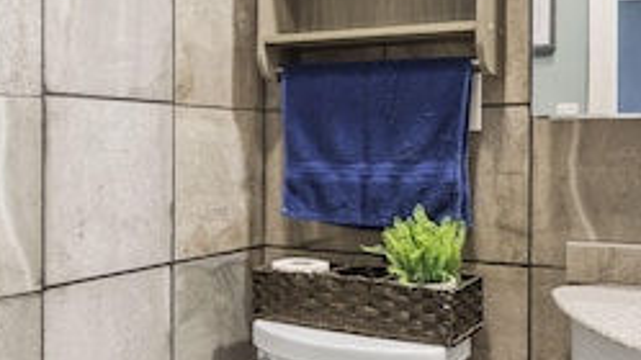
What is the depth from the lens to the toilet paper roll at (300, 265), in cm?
161.3
